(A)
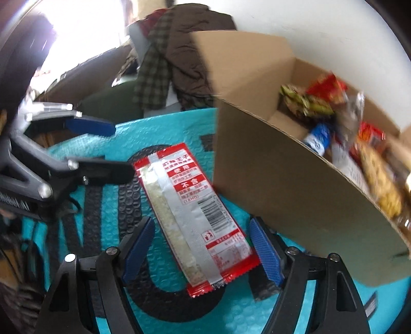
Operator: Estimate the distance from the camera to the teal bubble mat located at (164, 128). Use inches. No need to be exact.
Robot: 7
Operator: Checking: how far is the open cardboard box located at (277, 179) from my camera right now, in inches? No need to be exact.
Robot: 3
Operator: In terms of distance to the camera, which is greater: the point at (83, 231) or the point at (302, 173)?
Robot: point at (83, 231)
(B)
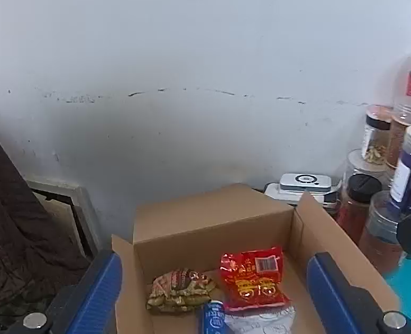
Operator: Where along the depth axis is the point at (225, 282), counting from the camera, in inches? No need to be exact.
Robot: 17
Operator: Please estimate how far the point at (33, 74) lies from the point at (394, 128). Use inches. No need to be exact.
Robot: 32
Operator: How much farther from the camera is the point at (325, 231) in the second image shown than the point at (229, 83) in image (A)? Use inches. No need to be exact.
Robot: 12
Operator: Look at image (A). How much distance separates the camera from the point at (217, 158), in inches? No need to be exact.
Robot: 4
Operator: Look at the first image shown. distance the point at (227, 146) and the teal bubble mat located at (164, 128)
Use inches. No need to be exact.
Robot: 5
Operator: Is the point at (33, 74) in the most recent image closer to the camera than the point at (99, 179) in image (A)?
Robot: No
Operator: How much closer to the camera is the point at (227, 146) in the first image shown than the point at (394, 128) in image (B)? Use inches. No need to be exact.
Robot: 13
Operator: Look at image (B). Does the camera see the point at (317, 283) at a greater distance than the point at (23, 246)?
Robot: No
